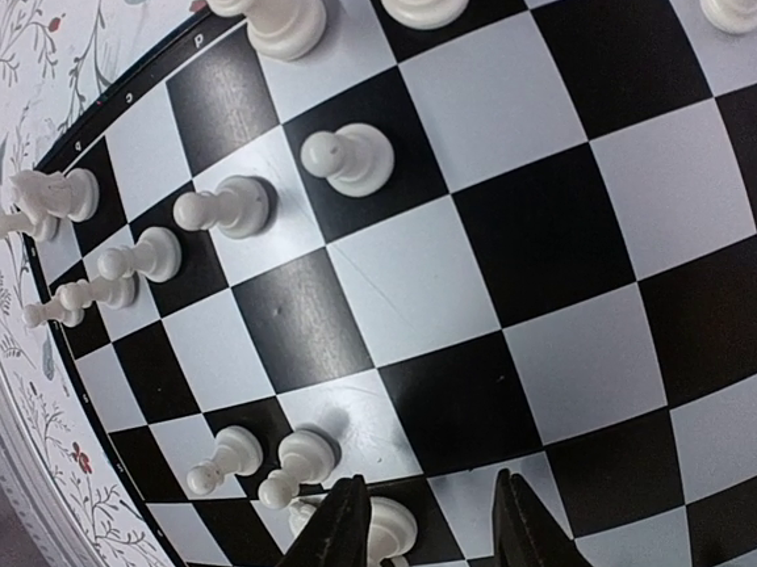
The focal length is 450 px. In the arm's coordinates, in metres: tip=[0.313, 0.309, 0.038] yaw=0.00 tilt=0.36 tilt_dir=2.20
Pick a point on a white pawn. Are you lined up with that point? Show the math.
White pawn: at (360, 167)
Where the gripper would land: (439, 464)
Error right in the image ≈ -0.014 m
Error up in the image ≈ 0.073 m
Image right, in the arm's axes = (cos(yaw), sin(yaw)) = (cos(0.00), sin(0.00)) = (1.000, 0.000)
Image up, in the arm's axes = (-sin(yaw), cos(yaw)) = (0.000, 1.000)
Move = error right × image right + error up × image up = -0.014 × (1.000, 0.000) + 0.073 × (0.000, 1.000) = (-0.014, 0.073) m
Target = tip + move = (0.313, 0.309) + (-0.014, 0.073) = (0.299, 0.382) m
Length of the move = √((-0.014)² + 0.073²) = 0.074 m
Lined up (within 0.02 m)? 0.074 ≥ 0.02, so no
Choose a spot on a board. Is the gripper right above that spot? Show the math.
Board: at (582, 295)
Where the gripper would land: (439, 464)
Error right in the image ≈ 0.032 m
Error up in the image ≈ 0.045 m
Image right, in the arm's axes = (cos(yaw), sin(yaw)) = (cos(0.00), sin(0.00)) = (1.000, 0.000)
Image up, in the arm's axes = (-sin(yaw), cos(yaw)) = (0.000, 1.000)
Move = error right × image right + error up × image up = 0.032 × (1.000, 0.000) + 0.045 × (0.000, 1.000) = (0.032, 0.045) m
Target = tip + move = (0.313, 0.309) + (0.032, 0.045) = (0.345, 0.354) m
Length of the move = √(0.032² + 0.045²) = 0.055 m
Lined up (within 0.02 m)? 0.055 ≥ 0.02, so no
